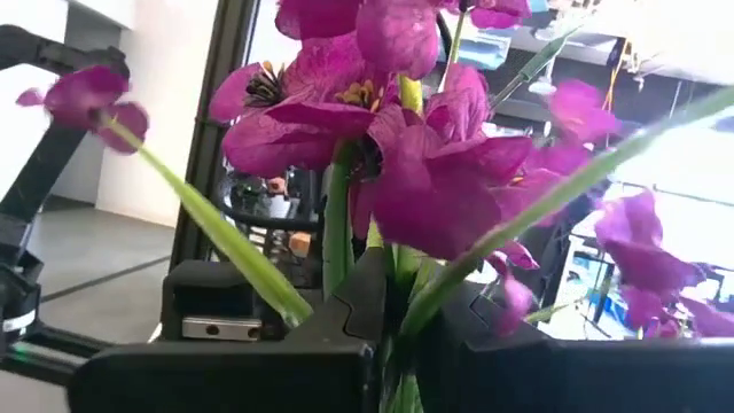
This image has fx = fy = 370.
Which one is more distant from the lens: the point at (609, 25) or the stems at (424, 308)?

point at (609, 25)

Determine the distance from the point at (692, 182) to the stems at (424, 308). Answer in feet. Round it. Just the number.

15

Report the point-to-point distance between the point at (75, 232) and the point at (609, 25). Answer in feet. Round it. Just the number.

17

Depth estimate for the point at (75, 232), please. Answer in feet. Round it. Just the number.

11

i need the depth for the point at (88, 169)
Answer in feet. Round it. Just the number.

13

